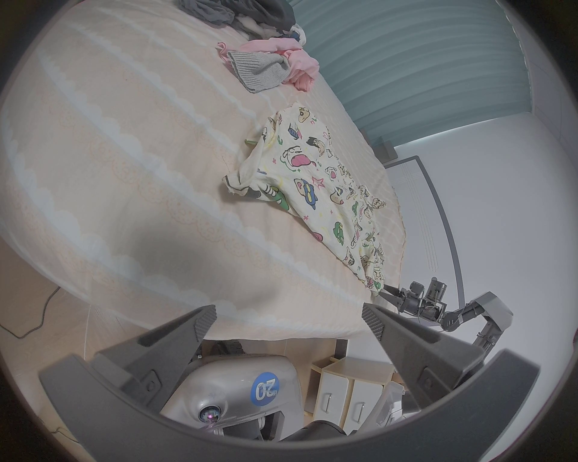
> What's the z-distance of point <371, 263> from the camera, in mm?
391 mm
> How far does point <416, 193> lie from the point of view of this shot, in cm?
107.1 cm
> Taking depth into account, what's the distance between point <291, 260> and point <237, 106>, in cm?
22.7 cm
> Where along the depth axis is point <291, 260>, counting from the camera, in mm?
199 mm
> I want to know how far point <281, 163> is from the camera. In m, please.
0.198 m
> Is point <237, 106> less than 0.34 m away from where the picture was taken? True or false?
True
